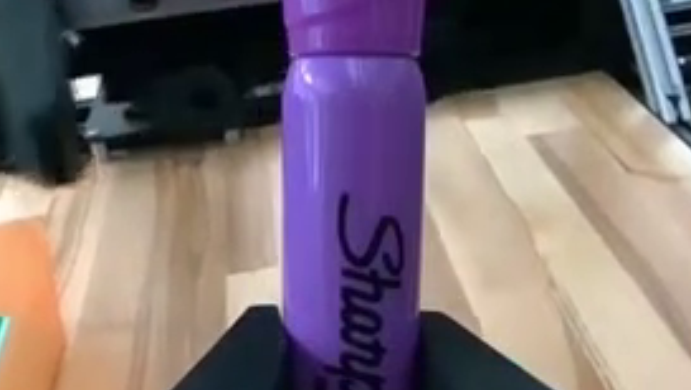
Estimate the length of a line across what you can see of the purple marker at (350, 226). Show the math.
Physical size ≈ 1.5 cm
Edges: (281, 226), (420, 226)
Size in pixels = 420 - 281 = 139 px
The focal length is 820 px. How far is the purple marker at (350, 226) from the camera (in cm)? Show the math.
Distance = focal length × physical size / size in pixels = 820 × 1.5 / 139 = 8.8 cm
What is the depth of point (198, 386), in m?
0.081
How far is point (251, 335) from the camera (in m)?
0.096
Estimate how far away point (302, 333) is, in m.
0.091
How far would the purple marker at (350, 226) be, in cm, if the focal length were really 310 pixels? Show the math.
Distance = focal length × physical size / size in pixels = 310 × 1.5 / 139 = 3.3 cm
